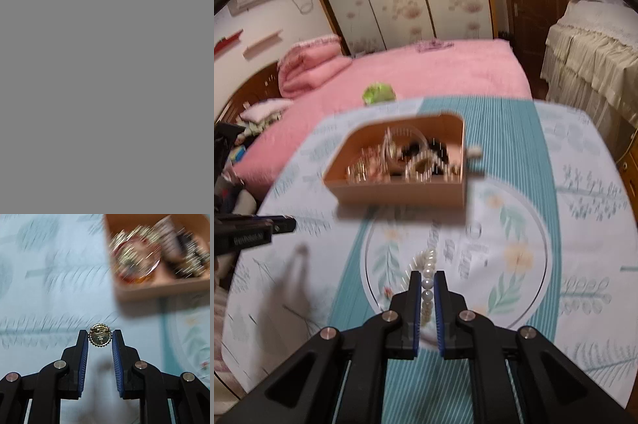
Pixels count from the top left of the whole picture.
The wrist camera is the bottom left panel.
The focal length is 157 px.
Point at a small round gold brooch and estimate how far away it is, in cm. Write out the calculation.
Location: (99, 338)
Opposite edges: (99, 323), (99, 347)
Size in pixels = 347 − 323 = 24 px
Real size ≈ 2.0 cm
Depth = focal length × real size ÷ size in pixels = 157 × 2.0 ÷ 24 = 13.1 cm
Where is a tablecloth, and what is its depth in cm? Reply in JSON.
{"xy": [47, 266], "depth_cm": 22.1}
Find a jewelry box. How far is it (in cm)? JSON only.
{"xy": [177, 289], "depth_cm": 16.6}
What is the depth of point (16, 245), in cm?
24.1
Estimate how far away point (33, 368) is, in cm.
17.4
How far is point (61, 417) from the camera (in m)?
0.151
